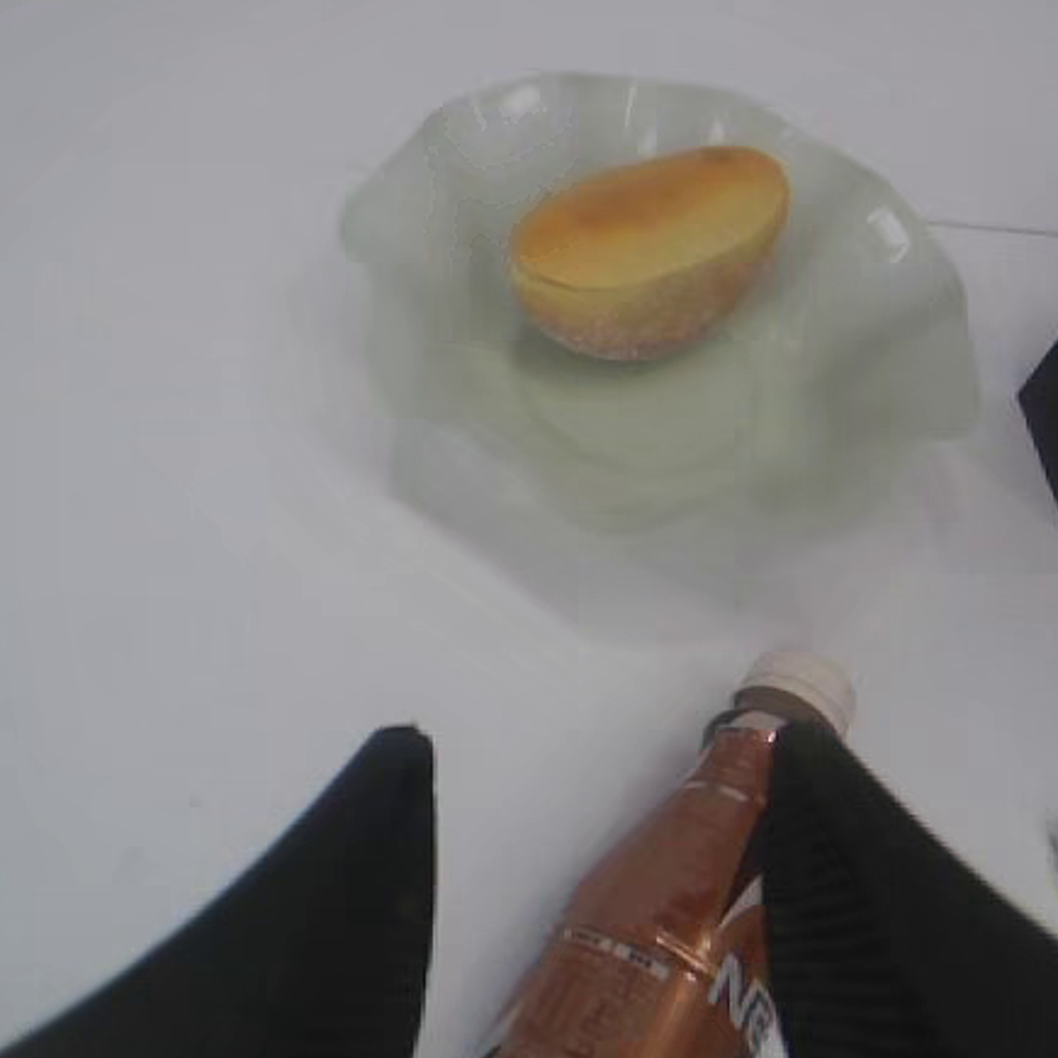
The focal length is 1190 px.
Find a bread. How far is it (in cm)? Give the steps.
Pixel: (636, 256)
Edges: (633, 167), (679, 348)
Apparent size = √((679 − 633)² + (348 − 167)²) = 187 px
True size ≈ 6.5 cm
Depth = focal length × true size / apparent size = 1190 × 6.5 / 187 = 41.4 cm
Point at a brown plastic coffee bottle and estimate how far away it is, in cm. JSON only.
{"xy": [640, 1020], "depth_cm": 25.7}
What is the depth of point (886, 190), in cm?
44.8
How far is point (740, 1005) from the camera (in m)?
0.267
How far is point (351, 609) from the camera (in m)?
0.369
